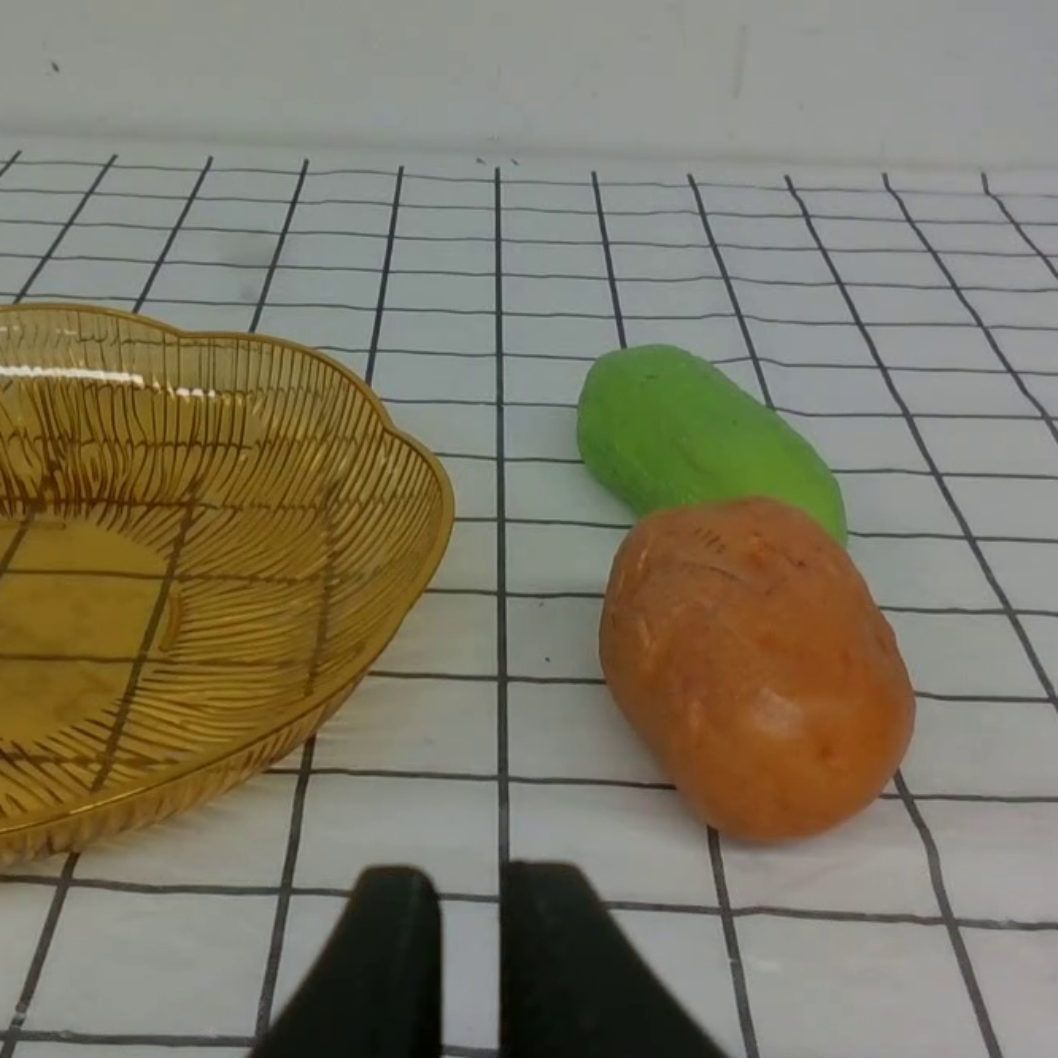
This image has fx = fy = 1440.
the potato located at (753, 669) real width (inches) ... 2.4
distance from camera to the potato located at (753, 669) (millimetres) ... 304
